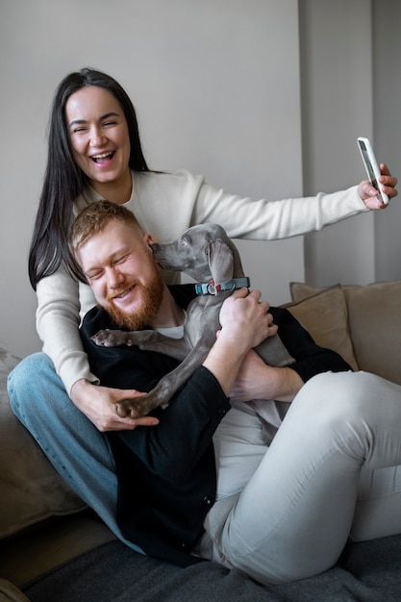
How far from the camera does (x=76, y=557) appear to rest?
63.7 inches

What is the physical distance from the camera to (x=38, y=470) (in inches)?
68.2

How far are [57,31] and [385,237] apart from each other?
79.3 inches

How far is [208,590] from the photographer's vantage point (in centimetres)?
138

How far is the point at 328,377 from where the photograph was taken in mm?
1363

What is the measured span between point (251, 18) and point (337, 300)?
1.37 m

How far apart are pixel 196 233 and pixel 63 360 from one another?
48 cm

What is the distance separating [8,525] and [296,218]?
1.17 m

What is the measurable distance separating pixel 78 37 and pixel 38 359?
144cm

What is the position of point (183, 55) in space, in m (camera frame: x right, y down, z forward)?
(-0.07, -1.02, 2.86)

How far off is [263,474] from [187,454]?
17 centimetres

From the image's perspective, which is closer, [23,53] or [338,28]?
[23,53]

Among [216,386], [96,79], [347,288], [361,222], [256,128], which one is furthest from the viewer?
[361,222]

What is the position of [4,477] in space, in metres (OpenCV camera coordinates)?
(-0.48, 0.43, 1.68)

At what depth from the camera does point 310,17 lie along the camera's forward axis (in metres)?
3.34

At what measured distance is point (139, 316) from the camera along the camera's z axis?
172 cm

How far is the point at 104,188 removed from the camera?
204cm

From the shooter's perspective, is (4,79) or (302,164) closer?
(4,79)

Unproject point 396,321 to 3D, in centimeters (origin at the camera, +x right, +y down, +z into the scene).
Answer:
(67, 7, 236)

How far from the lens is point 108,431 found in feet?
5.12

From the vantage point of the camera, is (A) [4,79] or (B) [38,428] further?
(A) [4,79]

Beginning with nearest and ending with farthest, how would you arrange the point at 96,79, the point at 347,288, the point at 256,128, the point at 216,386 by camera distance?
the point at 216,386 → the point at 96,79 → the point at 347,288 → the point at 256,128

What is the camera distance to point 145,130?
2.85m
